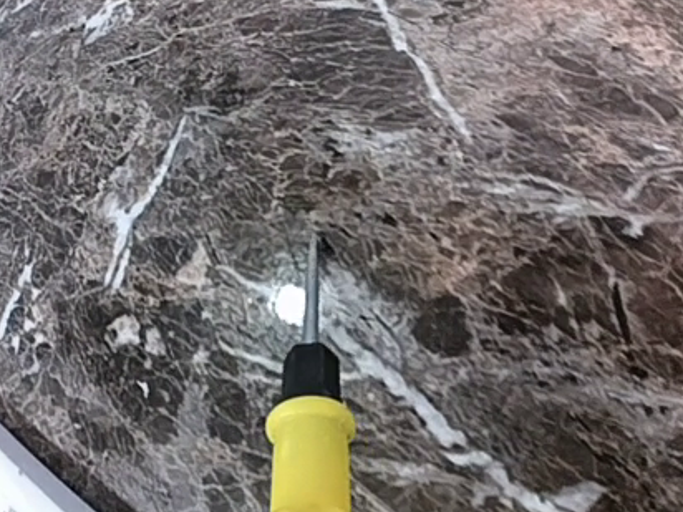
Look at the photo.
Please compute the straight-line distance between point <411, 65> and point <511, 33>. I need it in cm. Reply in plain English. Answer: My estimate is 3.4 cm.
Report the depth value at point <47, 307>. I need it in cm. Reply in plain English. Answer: About 20.8 cm.
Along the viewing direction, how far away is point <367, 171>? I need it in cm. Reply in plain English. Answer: Close to 17.4 cm.
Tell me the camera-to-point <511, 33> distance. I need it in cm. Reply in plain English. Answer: 16.9 cm or so.
